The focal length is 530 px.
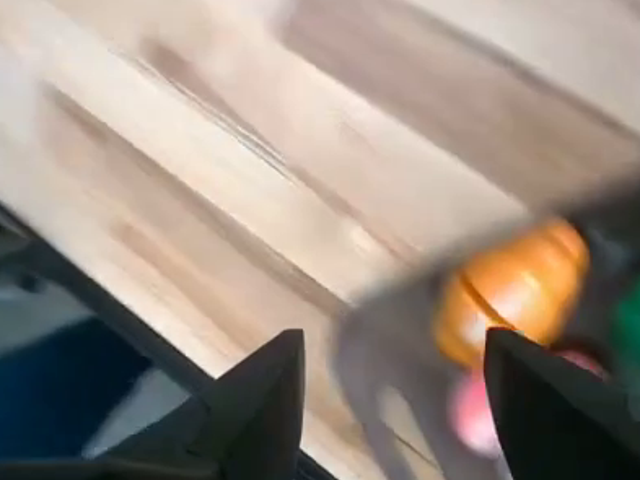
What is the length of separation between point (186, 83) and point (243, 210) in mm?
69

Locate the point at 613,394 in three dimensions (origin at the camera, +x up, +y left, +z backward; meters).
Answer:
(-0.022, -0.041, -0.071)

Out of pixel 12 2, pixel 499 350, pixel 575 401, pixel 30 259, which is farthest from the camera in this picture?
pixel 30 259

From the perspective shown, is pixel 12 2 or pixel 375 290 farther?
pixel 12 2

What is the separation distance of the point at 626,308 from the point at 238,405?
0.517 ft

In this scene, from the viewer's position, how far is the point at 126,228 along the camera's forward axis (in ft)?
1.023

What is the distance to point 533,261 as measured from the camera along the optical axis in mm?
187

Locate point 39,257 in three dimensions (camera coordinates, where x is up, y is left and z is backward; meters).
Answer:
(-0.012, 0.178, -0.346)

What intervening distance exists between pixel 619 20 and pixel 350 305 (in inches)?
6.41

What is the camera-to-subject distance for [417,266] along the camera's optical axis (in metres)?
0.240

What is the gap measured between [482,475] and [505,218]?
0.130 m

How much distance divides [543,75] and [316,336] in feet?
0.528

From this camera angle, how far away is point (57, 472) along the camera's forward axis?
36 millimetres

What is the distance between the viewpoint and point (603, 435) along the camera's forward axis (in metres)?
0.061

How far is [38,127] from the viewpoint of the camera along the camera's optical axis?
32.1 cm

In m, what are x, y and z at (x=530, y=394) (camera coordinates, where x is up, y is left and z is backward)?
(-0.024, -0.033, -0.080)

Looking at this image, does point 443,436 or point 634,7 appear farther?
point 443,436

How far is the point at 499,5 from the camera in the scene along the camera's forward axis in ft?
0.656

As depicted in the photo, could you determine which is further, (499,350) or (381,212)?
(381,212)

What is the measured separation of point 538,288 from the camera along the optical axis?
18.5cm

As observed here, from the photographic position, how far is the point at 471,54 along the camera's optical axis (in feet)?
0.684

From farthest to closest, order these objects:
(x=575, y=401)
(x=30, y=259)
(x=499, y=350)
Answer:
(x=30, y=259), (x=499, y=350), (x=575, y=401)

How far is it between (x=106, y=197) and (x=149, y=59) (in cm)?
8.5
